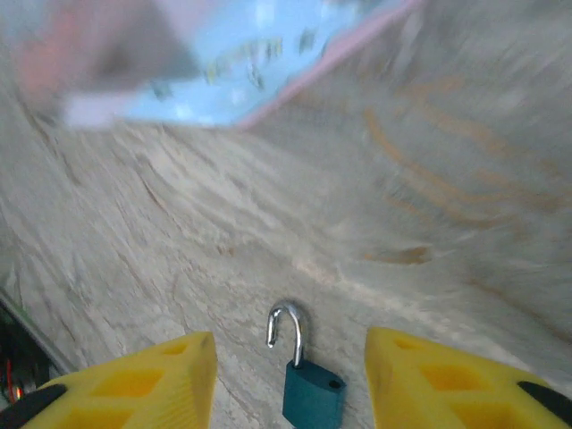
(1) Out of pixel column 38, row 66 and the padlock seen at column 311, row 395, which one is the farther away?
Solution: the padlock seen at column 311, row 395
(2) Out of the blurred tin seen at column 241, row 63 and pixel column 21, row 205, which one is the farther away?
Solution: pixel column 21, row 205
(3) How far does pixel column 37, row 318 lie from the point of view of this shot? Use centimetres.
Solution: 33.4 centimetres
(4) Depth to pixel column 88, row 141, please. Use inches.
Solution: 8.9 inches
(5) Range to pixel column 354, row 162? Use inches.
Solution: 4.8 inches
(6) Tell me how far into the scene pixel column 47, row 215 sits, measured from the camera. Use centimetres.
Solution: 28.4 centimetres
